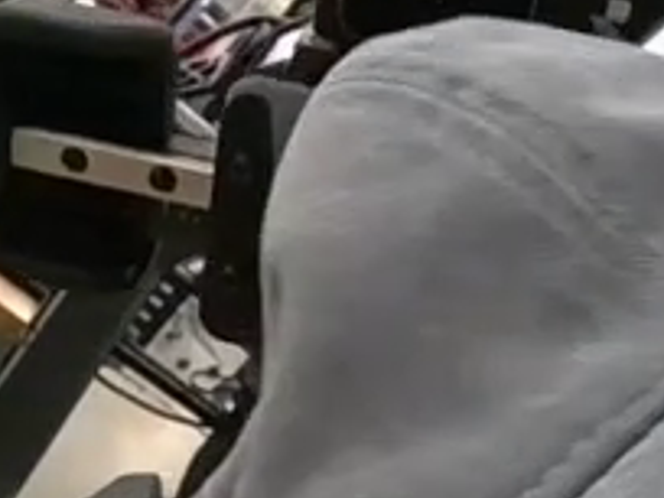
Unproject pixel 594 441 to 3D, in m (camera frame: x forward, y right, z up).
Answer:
(0.087, 0.022, -0.016)

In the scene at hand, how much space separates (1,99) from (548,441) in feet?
0.605

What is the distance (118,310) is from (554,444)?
1.607ft

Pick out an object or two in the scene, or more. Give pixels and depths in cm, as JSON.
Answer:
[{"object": "grey hat", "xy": [603, 486], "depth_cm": 8.5}]

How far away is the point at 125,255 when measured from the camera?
0.845 feet

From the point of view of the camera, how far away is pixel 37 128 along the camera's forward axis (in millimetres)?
249

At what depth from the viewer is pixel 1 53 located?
240mm

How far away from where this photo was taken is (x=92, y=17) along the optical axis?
0.242 m

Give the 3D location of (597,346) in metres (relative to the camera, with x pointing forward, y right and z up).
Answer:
(0.094, 0.024, -0.009)

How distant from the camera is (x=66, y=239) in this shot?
0.850 feet

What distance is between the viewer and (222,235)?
0.761 feet

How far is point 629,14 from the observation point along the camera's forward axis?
0.288m

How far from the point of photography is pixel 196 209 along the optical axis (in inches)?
9.88
